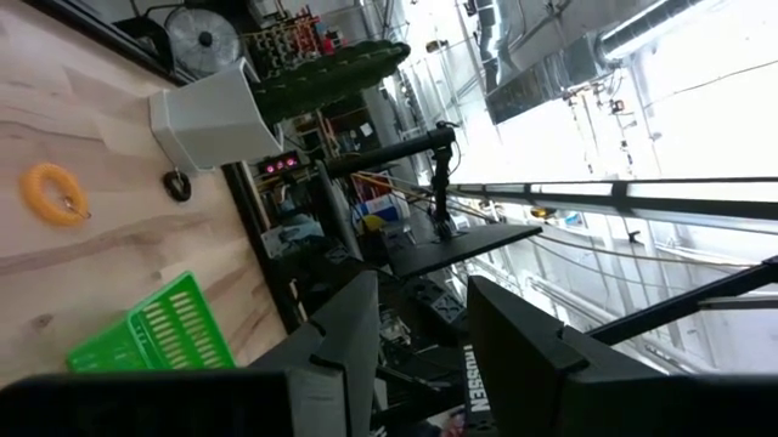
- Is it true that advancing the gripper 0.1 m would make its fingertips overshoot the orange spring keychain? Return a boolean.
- False
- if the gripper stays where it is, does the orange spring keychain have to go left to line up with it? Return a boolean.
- False
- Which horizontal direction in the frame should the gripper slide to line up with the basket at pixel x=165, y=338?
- Left.
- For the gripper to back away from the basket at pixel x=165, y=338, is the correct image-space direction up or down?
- Up.
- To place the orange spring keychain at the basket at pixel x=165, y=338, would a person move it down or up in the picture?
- Down.
